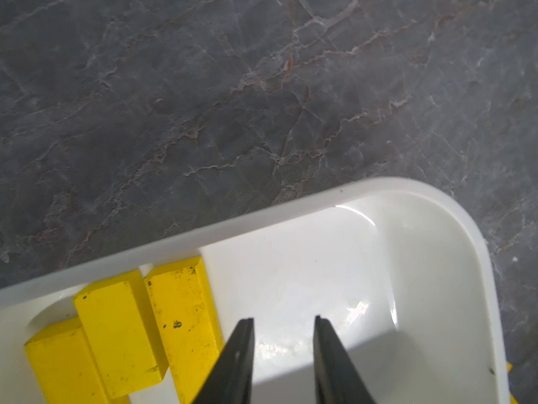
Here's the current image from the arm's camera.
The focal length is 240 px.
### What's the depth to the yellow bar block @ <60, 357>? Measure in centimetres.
13.0

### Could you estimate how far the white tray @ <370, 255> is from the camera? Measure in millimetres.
161

